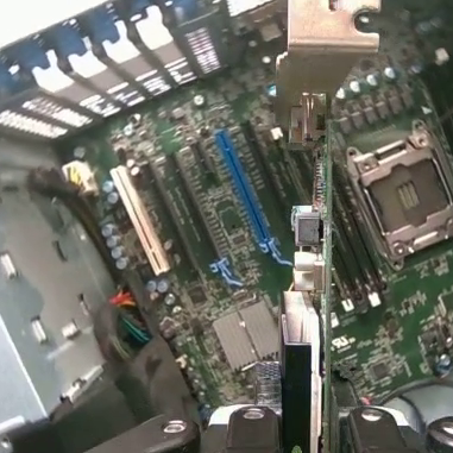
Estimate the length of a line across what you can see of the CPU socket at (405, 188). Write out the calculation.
Actual size ≈ 8.4 cm
Edge pixels: (387, 146), (430, 245)
Size in the image = √((430 - 387)² + (245 - 146)²) = 108 px
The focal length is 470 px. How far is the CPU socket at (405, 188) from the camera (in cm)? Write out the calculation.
Distance = focal length × actual size / size in the image = 470 × 8.4 / 108 = 36.6 cm
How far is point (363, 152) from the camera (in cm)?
36.2
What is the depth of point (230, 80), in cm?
35.8
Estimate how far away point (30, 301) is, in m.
0.25
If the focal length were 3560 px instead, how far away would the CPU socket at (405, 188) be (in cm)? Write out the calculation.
Distance = focal length × actual size / size in the image = 3560 × 8.4 / 108 = 276.9 cm
